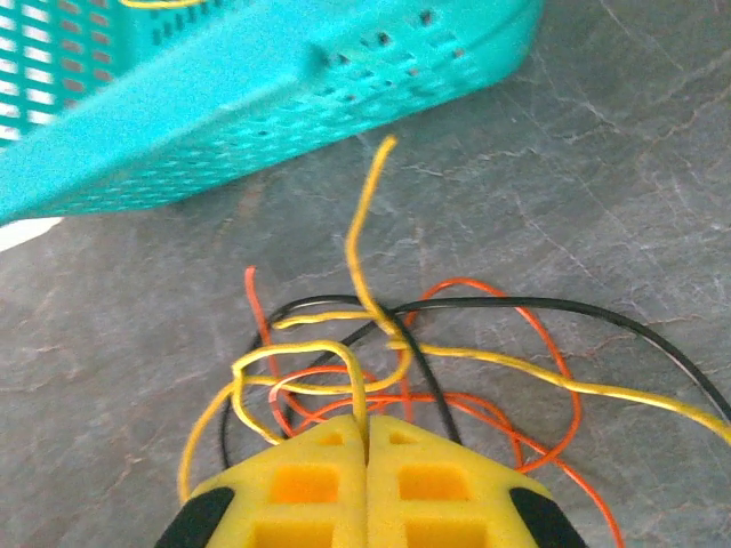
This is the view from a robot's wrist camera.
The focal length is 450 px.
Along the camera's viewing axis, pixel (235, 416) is 201mm out.
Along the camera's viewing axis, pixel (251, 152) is 161mm out.
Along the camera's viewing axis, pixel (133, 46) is 239mm out.
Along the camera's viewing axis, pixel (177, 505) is 214mm out.
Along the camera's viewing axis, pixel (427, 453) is 73mm out.
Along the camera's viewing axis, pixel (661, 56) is 134mm out.
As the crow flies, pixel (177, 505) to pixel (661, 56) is 267mm.
